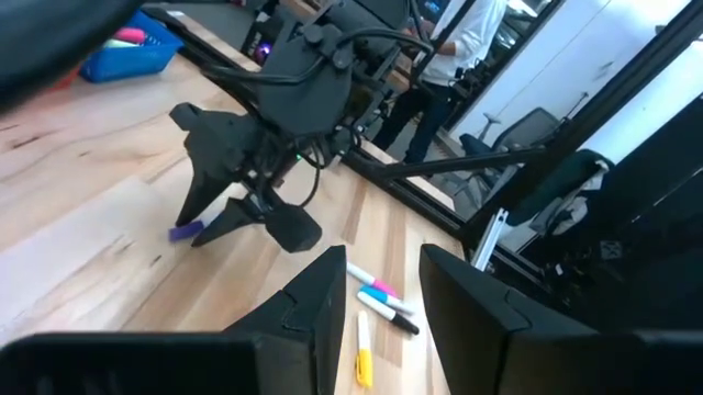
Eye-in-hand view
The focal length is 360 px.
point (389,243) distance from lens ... 57 centimetres
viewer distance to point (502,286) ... 8 centimetres
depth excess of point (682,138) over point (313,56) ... 204 centimetres
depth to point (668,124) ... 245 centimetres
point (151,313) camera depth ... 28 centimetres
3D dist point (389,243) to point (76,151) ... 42 centimetres
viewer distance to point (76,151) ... 35 centimetres
